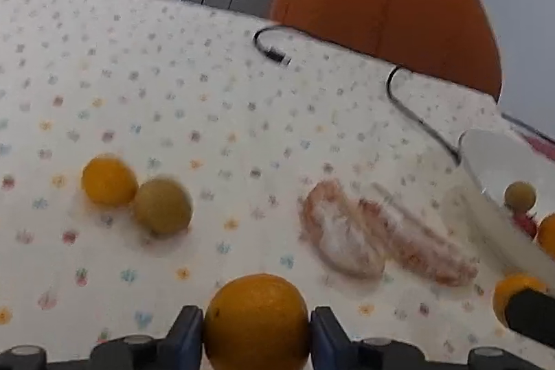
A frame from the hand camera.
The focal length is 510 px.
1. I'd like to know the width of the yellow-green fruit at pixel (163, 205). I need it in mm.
27 mm.
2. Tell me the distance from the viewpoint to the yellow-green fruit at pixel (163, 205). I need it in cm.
23.0 cm.
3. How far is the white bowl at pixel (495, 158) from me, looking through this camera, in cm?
41.3 cm.
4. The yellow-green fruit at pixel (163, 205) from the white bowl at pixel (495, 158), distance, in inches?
12.3 in.
